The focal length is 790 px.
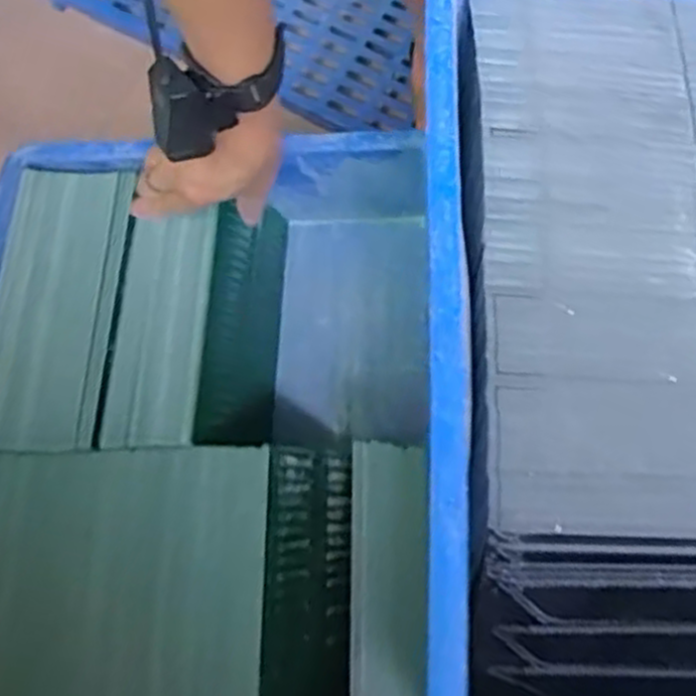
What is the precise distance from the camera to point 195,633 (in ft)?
1.923

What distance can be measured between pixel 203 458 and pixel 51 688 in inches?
6.37

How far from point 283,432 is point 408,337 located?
0.137 metres

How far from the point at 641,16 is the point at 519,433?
26.1 cm

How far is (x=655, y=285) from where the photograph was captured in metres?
0.416

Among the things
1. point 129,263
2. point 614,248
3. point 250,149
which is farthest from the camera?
point 129,263

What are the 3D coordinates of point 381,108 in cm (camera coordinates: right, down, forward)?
(4.2, -30.1, 94.9)

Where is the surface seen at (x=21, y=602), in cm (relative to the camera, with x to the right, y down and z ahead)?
(-20.9, 15.8, 60.9)

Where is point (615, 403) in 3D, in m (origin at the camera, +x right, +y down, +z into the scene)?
(0.140, 0.027, 0.405)

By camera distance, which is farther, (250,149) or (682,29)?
(250,149)

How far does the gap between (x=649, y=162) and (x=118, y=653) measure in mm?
463

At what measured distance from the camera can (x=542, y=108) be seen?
0.433 m

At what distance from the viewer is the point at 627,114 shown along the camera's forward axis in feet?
1.420

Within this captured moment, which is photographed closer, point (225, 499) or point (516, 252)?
point (516, 252)

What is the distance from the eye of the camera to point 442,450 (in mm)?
385

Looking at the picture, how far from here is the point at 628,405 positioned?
0.405m

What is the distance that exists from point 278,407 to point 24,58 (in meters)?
0.625

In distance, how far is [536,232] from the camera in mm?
421

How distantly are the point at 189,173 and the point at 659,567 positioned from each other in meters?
0.385

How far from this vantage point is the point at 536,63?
439mm

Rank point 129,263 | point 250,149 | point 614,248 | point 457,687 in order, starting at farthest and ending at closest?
point 129,263 > point 250,149 > point 614,248 > point 457,687

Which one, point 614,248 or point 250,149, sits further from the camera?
point 250,149

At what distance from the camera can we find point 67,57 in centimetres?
102.3
